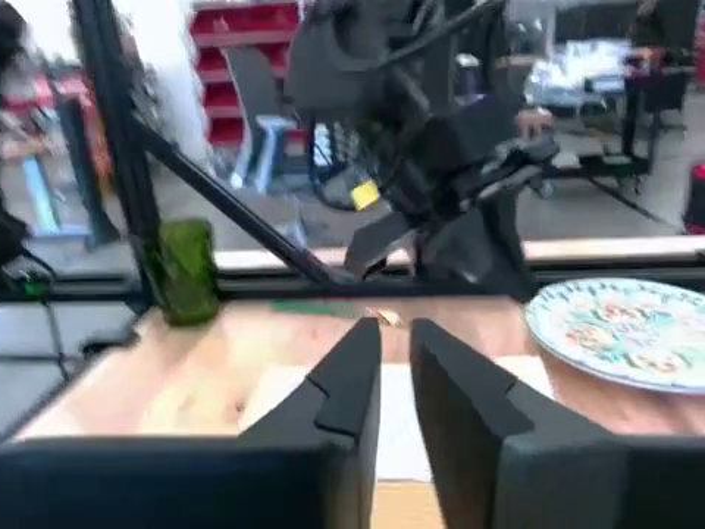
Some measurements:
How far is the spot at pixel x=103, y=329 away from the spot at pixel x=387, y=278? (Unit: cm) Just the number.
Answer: 35.3
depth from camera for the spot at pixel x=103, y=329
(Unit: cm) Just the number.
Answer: 58.2
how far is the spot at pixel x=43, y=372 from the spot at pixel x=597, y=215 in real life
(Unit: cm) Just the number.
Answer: 296.5
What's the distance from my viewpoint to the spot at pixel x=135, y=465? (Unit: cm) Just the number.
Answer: 3.4
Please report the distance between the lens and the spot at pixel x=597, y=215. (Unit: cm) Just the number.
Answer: 284.0
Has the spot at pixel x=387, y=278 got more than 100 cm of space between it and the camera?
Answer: no
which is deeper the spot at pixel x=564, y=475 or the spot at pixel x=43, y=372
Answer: spot at pixel x=43, y=372
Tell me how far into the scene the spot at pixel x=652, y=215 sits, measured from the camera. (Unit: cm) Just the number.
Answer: 273.3
